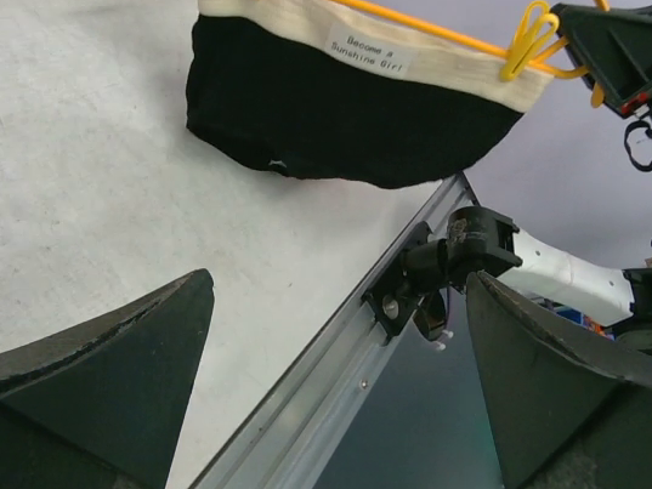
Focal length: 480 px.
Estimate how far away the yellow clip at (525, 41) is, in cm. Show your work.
True span ≈ 2.0 cm
Edge pixels: (514, 36), (540, 49)
Span in the image = √((540 − 514)² + (49 − 36)²) = 29 px
Depth = focal length × true span ÷ span in the image = 480 × 2.0 ÷ 29 = 33.1 cm
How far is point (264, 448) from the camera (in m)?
0.393
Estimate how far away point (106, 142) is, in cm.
37.3
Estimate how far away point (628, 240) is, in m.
0.787
